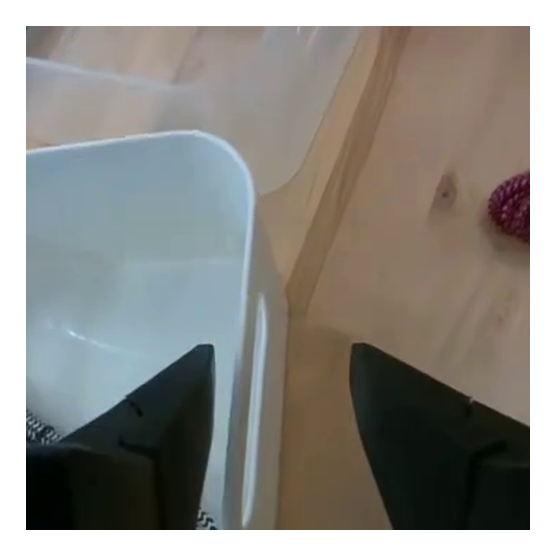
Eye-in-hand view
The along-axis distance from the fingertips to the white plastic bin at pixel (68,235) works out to ninety millimetres.
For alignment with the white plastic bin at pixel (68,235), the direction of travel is left.
